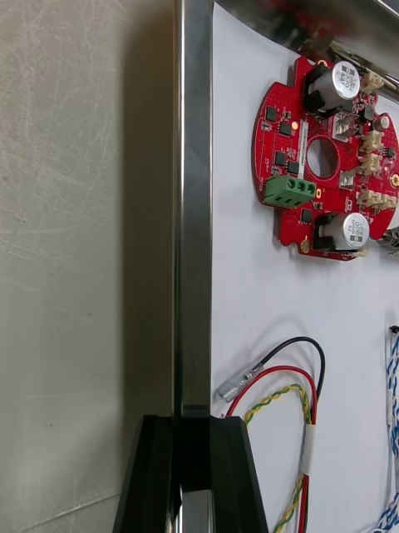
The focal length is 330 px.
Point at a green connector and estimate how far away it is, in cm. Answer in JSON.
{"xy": [282, 191], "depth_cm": 13.5}
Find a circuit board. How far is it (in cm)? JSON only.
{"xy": [283, 134], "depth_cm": 14.7}
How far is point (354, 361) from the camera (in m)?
0.18
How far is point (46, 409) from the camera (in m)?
0.10
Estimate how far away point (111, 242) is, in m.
0.11
